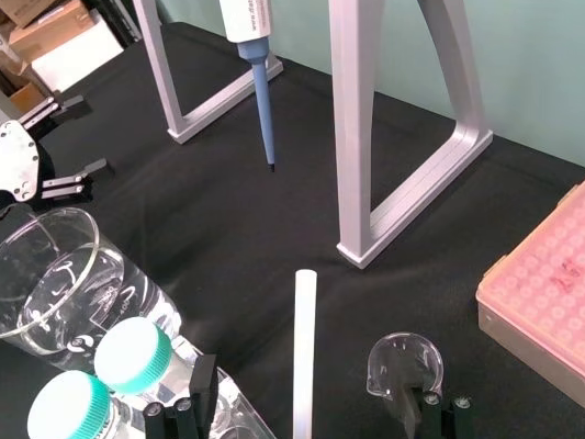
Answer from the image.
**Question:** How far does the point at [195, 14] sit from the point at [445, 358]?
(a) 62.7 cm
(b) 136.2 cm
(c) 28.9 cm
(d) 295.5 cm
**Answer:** (b)

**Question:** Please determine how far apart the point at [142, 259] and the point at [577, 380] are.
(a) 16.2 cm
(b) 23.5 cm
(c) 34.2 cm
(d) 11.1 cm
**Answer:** (c)

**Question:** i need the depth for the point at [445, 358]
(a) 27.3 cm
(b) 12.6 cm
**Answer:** (a)

